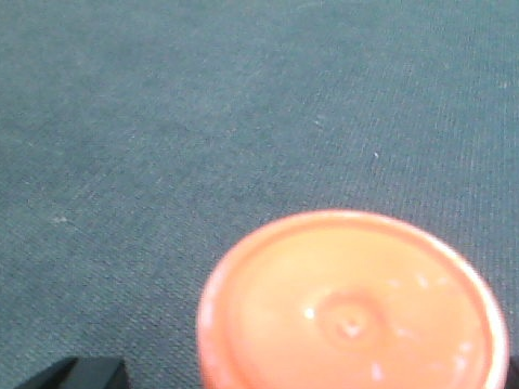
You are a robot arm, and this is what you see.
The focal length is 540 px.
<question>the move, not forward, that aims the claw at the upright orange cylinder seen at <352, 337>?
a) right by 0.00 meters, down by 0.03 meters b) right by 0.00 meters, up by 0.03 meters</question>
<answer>b) right by 0.00 meters, up by 0.03 meters</answer>
